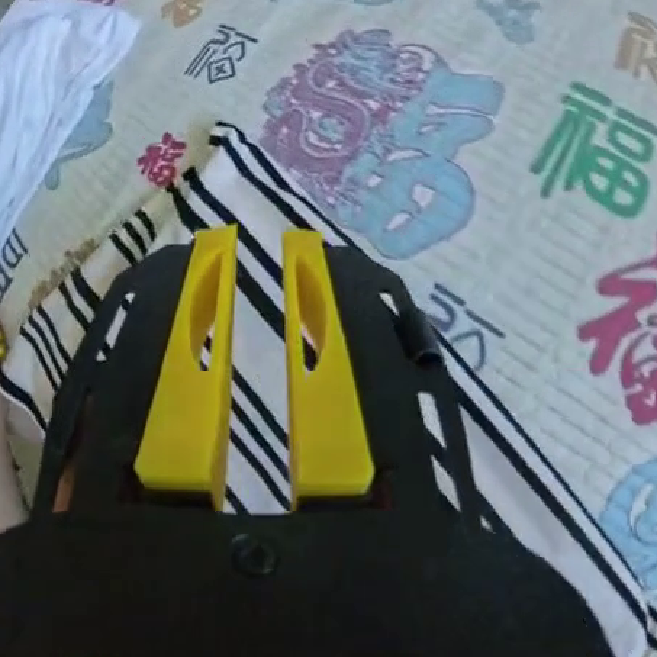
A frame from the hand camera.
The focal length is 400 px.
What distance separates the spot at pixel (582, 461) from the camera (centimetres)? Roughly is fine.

Roughly 27 cm.

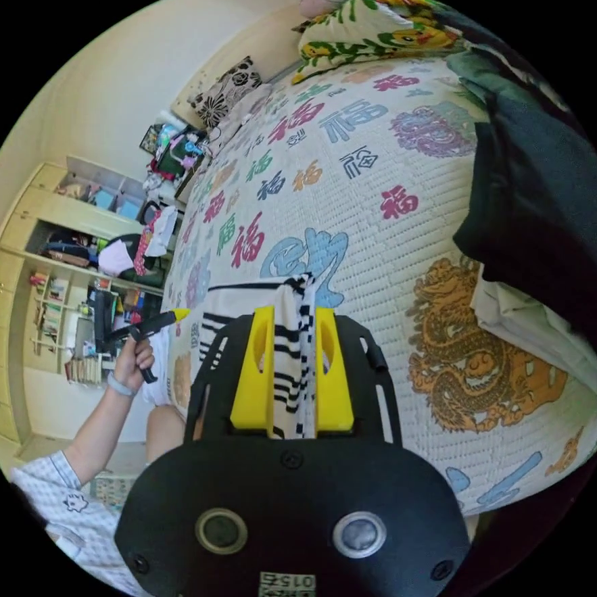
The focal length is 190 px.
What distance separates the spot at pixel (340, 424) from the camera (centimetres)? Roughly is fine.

Roughly 6 cm.

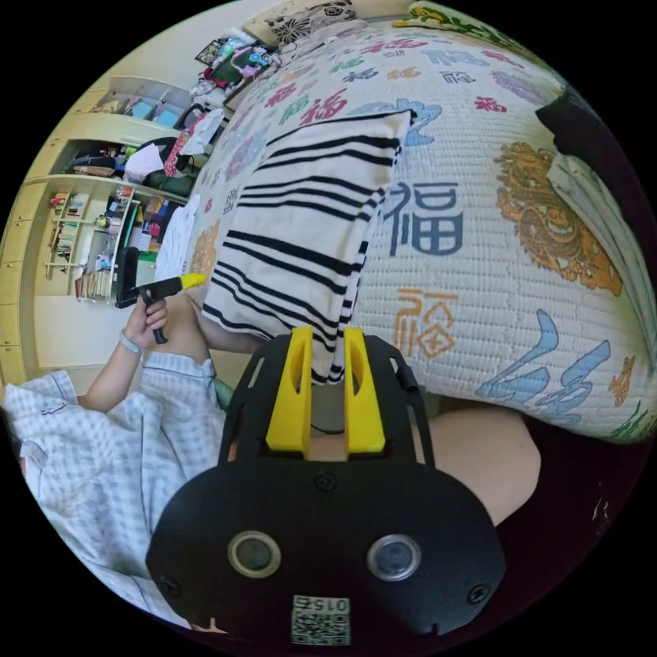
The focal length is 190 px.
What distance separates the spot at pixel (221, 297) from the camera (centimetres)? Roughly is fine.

Roughly 33 cm.

